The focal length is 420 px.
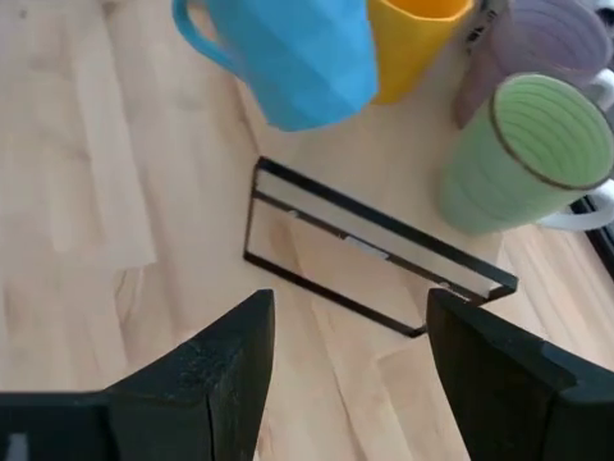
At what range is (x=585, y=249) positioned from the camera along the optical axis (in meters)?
0.54

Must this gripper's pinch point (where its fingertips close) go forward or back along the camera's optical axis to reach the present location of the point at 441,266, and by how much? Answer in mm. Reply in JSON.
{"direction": "forward", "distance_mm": 195}

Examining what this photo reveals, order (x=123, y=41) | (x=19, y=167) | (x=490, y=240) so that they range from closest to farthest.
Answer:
(x=490, y=240) → (x=19, y=167) → (x=123, y=41)

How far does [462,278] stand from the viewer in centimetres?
30.3

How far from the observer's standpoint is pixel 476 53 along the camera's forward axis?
1.102 ft

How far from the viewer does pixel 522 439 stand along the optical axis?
0.07 m

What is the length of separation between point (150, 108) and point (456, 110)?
13.70 inches

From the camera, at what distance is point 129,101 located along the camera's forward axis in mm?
498

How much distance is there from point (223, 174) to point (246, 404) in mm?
425

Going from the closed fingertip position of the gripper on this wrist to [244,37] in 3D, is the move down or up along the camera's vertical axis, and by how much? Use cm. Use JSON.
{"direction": "up", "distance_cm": 11.9}

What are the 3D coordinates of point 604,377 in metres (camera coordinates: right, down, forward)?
(0.045, 0.022, 0.061)

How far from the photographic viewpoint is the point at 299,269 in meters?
0.45

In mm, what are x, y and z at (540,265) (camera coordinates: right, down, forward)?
(295, 44, 513)

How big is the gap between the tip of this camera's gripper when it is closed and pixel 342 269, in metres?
0.36

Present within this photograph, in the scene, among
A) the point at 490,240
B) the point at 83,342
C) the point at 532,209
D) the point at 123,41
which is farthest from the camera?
the point at 123,41

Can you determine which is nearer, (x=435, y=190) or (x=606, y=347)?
(x=435, y=190)

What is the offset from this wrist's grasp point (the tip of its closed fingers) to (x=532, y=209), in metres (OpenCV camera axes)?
(0.134, -0.033, 0.156)

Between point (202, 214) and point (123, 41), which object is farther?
point (123, 41)

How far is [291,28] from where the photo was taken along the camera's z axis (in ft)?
0.67

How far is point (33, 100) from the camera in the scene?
476mm

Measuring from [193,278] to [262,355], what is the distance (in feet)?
1.17

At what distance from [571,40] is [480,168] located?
158 millimetres

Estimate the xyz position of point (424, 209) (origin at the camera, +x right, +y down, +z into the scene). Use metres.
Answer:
(0.095, -0.017, 0.336)

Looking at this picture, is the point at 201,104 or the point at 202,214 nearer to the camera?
the point at 202,214

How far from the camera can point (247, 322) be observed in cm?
8.3

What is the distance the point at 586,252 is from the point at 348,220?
1.358 feet
